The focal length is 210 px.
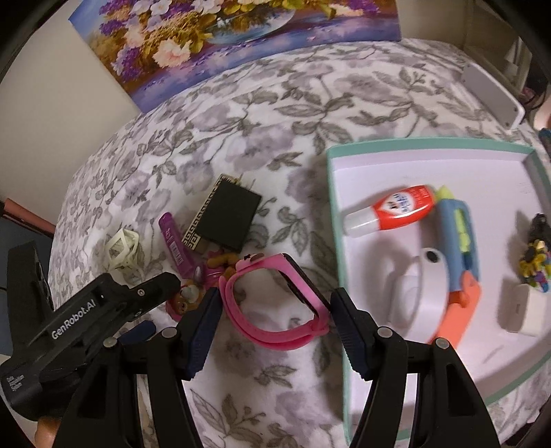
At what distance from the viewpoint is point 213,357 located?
6.52 inches

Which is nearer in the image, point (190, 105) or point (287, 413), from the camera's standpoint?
point (287, 413)

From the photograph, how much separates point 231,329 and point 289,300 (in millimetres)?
58

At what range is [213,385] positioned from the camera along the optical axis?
15.7cm

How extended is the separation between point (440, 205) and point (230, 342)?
206 millimetres

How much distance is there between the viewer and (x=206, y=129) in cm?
25.4

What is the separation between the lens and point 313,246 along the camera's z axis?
0.170 metres

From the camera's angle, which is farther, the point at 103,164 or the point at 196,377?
the point at 103,164

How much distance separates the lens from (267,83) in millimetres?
254

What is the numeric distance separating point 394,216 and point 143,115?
0.547 m

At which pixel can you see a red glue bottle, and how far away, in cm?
[395, 210], 13.4 cm

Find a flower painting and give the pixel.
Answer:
(224, 37)

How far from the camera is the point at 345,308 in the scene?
0.297 ft

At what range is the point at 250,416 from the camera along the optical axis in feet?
0.452

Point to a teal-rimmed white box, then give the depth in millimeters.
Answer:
[359,396], 120 millimeters

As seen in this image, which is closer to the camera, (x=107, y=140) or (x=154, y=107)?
(x=154, y=107)

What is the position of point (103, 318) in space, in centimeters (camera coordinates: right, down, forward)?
(-9.3, 4.5, 8.0)

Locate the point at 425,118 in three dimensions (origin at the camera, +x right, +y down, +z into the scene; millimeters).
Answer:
(173, -137, 167)

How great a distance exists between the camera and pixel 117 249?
21.9 cm

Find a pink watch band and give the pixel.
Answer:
(275,310)

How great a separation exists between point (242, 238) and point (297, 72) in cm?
26.6
